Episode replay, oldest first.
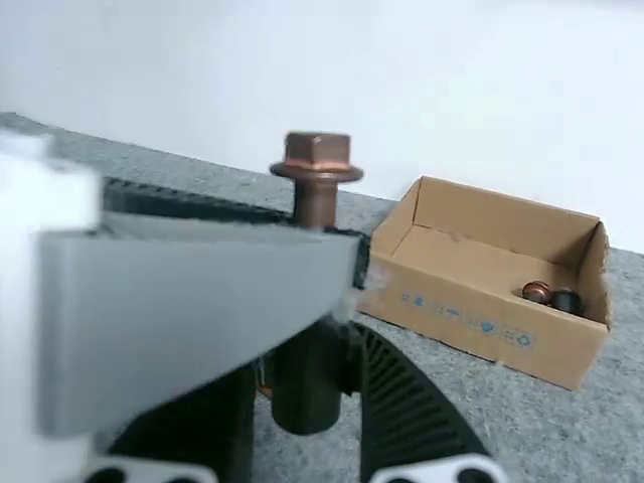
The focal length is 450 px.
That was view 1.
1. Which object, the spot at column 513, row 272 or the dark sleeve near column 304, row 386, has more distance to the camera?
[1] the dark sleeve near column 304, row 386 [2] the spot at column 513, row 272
[2]
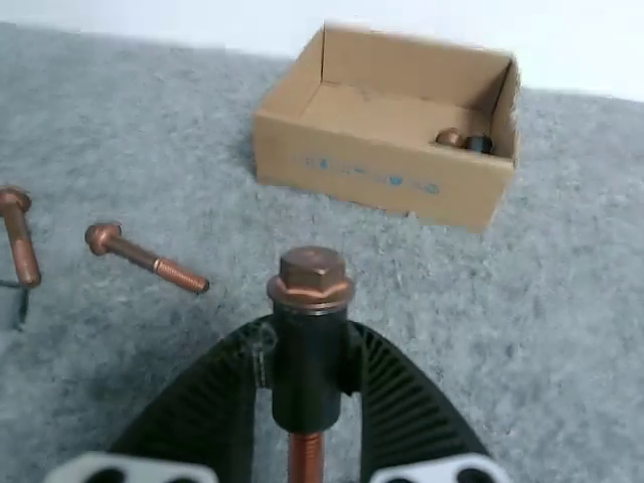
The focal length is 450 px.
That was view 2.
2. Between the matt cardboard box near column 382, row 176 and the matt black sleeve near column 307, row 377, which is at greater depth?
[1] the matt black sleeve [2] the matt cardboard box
[2]
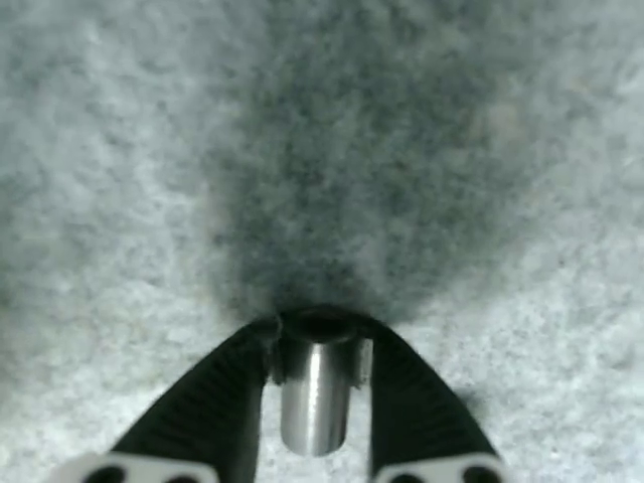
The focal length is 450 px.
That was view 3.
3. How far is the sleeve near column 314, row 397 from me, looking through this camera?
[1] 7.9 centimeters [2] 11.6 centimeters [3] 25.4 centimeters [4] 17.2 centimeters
[2]
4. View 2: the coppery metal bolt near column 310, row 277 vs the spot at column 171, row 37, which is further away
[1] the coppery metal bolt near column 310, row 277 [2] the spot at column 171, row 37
[2]
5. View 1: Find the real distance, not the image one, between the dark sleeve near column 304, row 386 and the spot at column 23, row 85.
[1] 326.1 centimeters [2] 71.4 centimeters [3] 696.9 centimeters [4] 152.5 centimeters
[2]
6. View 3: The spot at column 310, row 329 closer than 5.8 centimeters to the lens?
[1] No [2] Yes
[1]
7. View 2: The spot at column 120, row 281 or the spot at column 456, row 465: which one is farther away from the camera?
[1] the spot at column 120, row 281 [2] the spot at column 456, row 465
[1]
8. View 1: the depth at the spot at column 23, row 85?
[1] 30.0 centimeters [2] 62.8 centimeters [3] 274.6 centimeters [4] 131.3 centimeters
[2]
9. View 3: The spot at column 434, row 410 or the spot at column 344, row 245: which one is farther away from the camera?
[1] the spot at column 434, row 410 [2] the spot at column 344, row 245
[2]
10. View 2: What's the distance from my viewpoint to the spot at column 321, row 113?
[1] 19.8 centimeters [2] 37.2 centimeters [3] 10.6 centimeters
[2]
